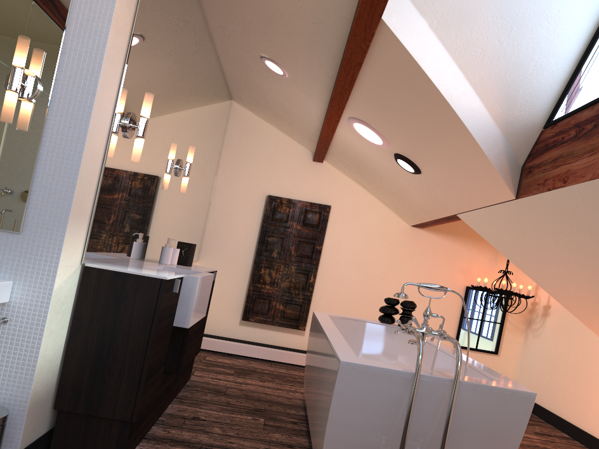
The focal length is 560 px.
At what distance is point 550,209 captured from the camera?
9.25ft

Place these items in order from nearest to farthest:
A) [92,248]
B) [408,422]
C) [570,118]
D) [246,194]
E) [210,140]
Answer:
[408,422] → [92,248] → [570,118] → [210,140] → [246,194]

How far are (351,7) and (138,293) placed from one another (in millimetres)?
1556

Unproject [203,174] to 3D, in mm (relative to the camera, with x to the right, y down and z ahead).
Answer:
(-843, -440, 4948)

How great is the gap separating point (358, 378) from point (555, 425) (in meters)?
3.30

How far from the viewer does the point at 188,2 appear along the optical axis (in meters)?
3.35

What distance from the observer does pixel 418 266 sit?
18.7 ft

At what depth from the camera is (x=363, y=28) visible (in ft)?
8.10

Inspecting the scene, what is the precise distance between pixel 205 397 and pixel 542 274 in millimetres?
2284

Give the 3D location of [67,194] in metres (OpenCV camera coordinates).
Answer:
(-0.91, -0.12, 2.21)

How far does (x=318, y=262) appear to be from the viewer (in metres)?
5.61

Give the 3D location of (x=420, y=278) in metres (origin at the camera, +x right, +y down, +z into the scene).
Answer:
(1.23, 0.54, 5.70)

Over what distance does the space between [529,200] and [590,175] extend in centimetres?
60

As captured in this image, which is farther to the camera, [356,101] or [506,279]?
[506,279]

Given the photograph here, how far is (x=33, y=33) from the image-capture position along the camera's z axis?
2.25m

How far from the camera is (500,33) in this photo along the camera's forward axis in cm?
266

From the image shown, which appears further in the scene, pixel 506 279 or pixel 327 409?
pixel 506 279

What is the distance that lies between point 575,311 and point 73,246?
2.61 m

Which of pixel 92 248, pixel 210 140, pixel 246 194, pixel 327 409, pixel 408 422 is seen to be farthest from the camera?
pixel 246 194

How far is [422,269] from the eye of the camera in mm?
5702

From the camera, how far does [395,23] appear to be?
97.6 inches

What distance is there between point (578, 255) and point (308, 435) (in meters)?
1.80

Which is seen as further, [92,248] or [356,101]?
[356,101]
